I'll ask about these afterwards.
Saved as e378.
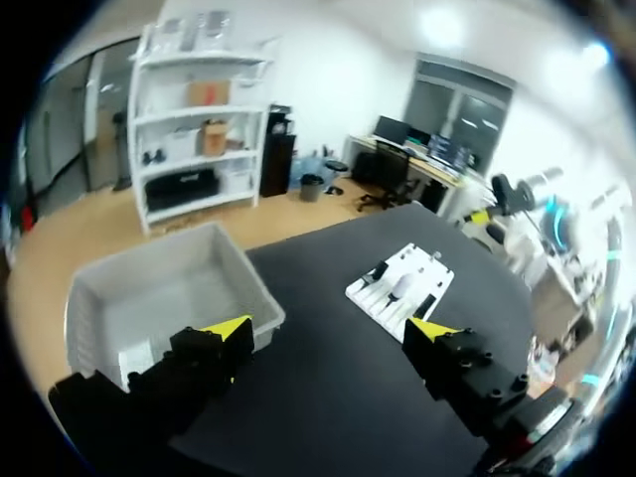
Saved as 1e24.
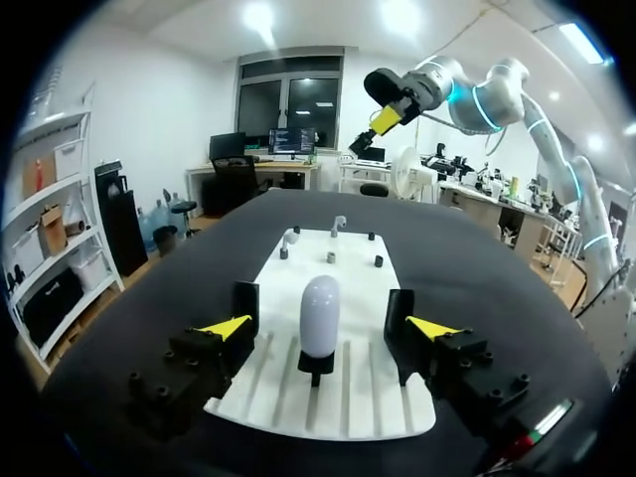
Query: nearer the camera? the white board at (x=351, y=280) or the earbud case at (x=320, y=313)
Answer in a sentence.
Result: For the white board at (x=351, y=280) versus the earbud case at (x=320, y=313), closer to the camera is the earbud case.
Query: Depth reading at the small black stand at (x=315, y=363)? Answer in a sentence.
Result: The depth of the small black stand at (x=315, y=363) is 10.6 cm.
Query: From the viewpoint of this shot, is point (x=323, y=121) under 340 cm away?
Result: yes
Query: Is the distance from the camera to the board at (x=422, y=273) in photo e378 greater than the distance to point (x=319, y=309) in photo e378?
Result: yes
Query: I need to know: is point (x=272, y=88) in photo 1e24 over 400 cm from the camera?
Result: no
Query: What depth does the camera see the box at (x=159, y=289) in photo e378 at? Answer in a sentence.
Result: Along the camera's viewing axis, the box at (x=159, y=289) in photo e378 is 28.1 cm out.
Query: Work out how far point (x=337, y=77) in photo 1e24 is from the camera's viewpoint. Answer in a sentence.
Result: The distance between the lens and point (x=337, y=77) in photo 1e24 is 225.1 cm.
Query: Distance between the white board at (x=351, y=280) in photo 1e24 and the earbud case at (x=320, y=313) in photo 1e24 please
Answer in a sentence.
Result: A string stretched from the white board at (x=351, y=280) in photo 1e24 to the earbud case at (x=320, y=313) in photo 1e24 would measure 12.2 cm.
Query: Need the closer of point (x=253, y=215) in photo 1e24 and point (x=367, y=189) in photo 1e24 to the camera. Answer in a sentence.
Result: Looking at point (x=253, y=215) in photo 1e24 and point (x=367, y=189) in photo 1e24, the camera sits closer to point (x=253, y=215) in photo 1e24.
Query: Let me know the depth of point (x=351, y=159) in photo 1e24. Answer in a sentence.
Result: The depth at point (x=351, y=159) in photo 1e24 is 225.2 cm.
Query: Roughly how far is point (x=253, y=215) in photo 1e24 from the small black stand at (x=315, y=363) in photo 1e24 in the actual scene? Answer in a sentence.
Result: The vector from point (x=253, y=215) in photo 1e24 to the small black stand at (x=315, y=363) in photo 1e24 has a length of 39.0 cm.
